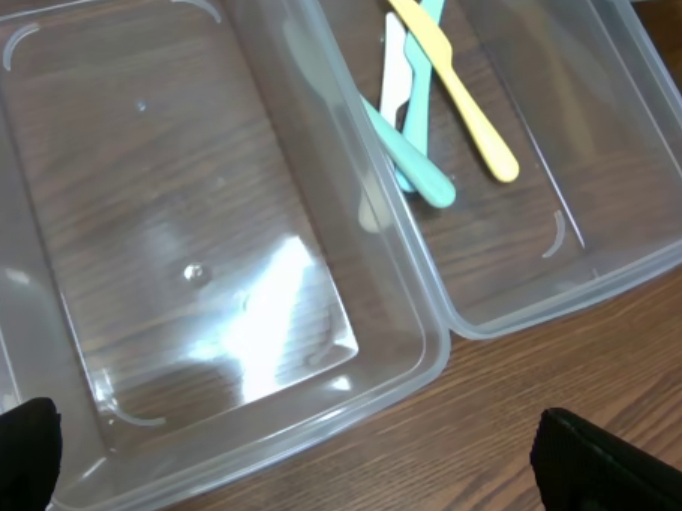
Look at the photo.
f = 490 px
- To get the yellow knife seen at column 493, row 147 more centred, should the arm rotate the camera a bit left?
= no
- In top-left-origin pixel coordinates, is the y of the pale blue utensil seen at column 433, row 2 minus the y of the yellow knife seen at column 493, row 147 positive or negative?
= negative
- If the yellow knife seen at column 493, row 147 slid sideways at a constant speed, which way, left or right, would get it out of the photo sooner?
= right
